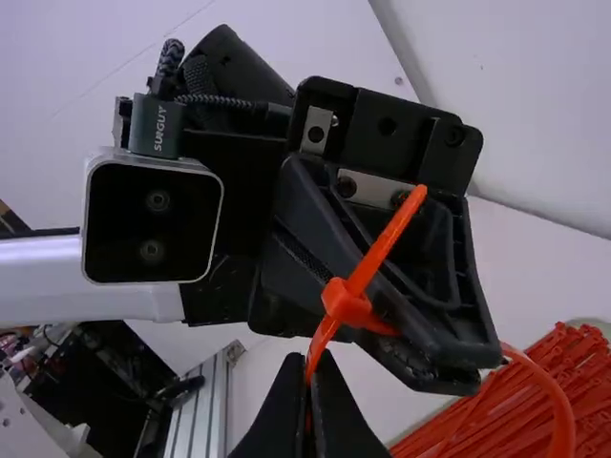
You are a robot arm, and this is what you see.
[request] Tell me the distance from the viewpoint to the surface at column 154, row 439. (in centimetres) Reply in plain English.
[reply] The distance between the camera and the surface at column 154, row 439 comes out to 191.8 cm.
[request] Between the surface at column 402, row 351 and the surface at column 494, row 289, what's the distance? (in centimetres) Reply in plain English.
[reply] Straight-line distance, the surface at column 402, row 351 to the surface at column 494, row 289: 57.1 cm.
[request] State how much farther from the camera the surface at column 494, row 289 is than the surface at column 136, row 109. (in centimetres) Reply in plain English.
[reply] Subtracting the depth of the surface at column 136, row 109 from that of the surface at column 494, row 289 gives 46.0 cm.
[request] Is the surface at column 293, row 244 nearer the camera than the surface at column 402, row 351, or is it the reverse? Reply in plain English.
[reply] Between the surface at column 293, row 244 and the surface at column 402, row 351, the one closer to the camera is the surface at column 402, row 351.
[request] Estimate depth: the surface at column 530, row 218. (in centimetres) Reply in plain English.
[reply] From the viewpoint of this photo, the surface at column 530, row 218 is 67.1 cm away.
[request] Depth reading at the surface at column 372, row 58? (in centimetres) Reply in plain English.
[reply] The distance from the camera to the surface at column 372, row 58 is 73.7 cm.
